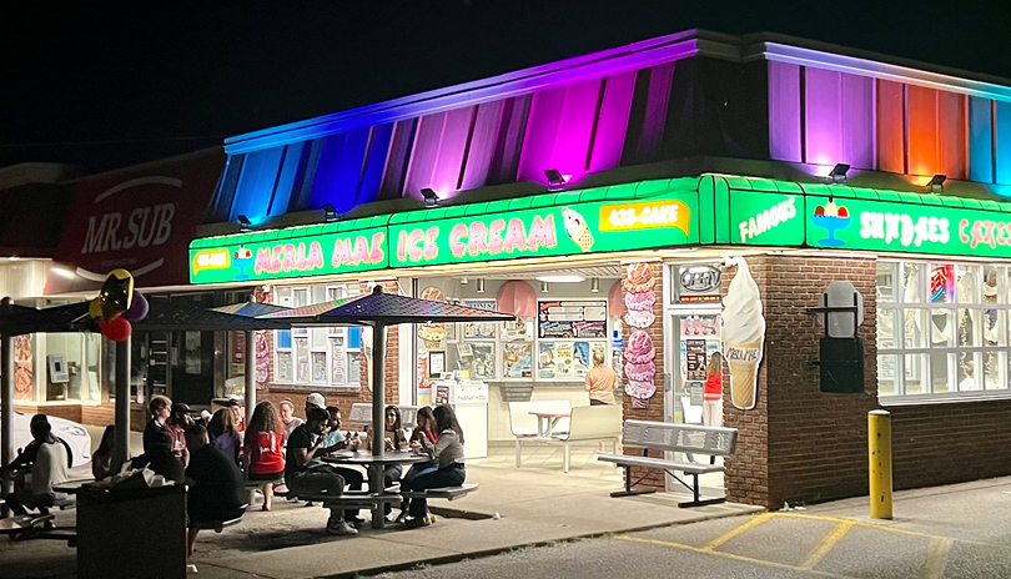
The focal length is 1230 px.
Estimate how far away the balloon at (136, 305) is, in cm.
1183.6
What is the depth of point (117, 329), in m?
11.273
